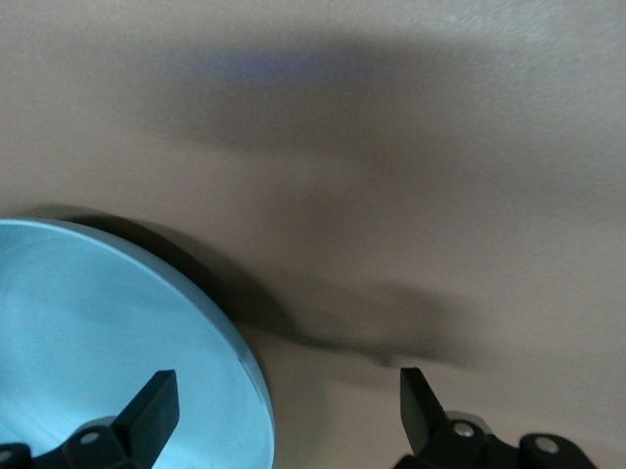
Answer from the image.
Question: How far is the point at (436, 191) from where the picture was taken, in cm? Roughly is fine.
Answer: 14 cm

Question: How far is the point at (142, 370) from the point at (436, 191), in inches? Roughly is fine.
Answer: 7 in

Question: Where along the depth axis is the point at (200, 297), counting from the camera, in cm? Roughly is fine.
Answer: 16 cm

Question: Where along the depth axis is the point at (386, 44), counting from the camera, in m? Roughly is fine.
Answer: 0.12 m

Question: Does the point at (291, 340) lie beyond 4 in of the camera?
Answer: yes

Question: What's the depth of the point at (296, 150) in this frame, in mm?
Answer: 141 mm

